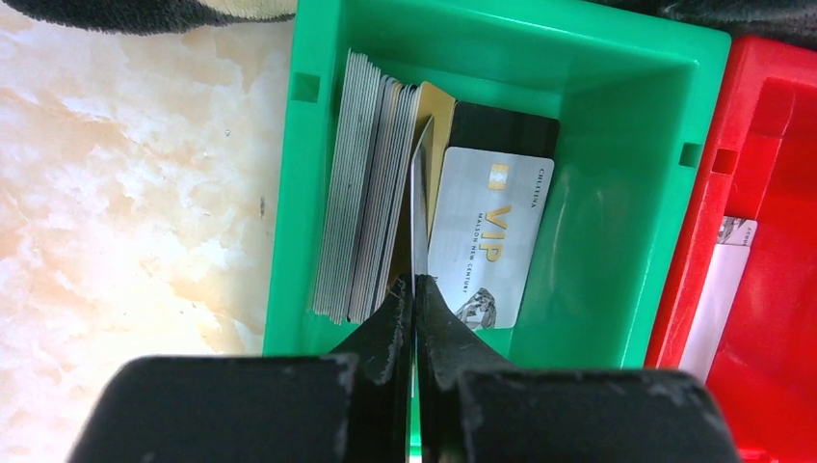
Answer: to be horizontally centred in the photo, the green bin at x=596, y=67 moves left.
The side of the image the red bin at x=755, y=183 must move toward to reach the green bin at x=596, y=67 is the left.
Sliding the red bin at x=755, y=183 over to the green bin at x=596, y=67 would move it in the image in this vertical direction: up.
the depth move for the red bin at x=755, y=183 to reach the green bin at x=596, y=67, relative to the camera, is closer
